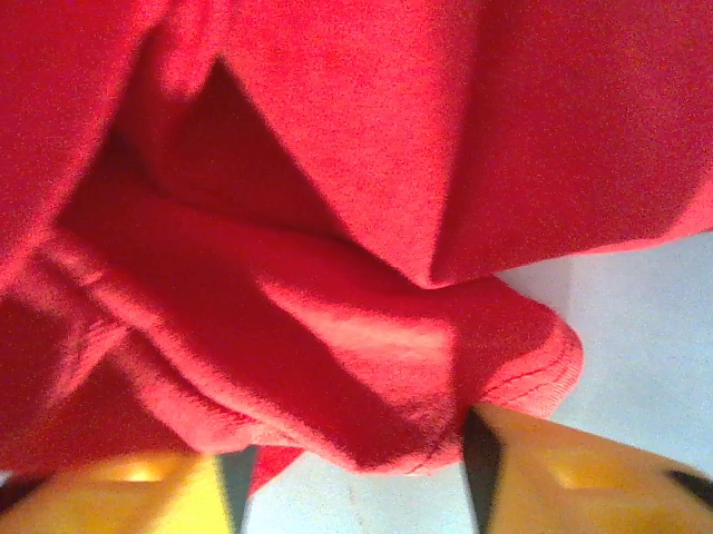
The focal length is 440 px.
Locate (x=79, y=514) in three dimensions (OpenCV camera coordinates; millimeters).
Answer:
(-38, 34, 60)

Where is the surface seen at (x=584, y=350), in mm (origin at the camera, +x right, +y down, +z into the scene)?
(56, 20, 105)

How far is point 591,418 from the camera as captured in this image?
0.109 meters

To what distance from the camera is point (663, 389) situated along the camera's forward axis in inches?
4.15

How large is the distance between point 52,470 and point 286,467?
0.069m

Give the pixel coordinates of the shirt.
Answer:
(368, 346)

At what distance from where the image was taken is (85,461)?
0.067m

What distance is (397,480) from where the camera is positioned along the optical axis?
12.0cm

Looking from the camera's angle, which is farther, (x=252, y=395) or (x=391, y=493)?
(x=391, y=493)

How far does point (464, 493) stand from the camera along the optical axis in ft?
0.388

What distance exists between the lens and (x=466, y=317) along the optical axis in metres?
0.093

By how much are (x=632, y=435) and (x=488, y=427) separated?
56mm

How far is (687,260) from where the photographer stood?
0.320 ft

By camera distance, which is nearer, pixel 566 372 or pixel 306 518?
pixel 566 372

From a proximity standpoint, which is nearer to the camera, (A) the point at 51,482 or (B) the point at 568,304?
(A) the point at 51,482

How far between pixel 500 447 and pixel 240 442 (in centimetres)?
4.8

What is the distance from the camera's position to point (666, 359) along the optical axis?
0.103m

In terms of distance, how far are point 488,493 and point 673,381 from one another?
0.060m
